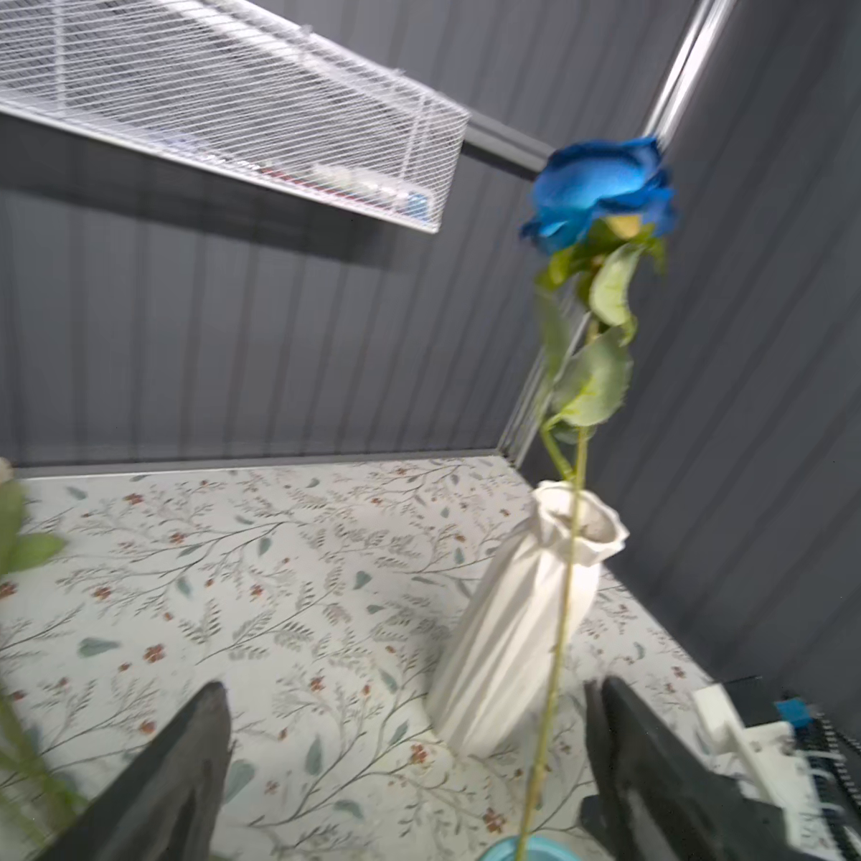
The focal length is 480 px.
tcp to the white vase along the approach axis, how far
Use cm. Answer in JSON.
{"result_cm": 20.2}
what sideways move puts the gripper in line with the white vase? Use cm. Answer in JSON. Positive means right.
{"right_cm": 6.9}
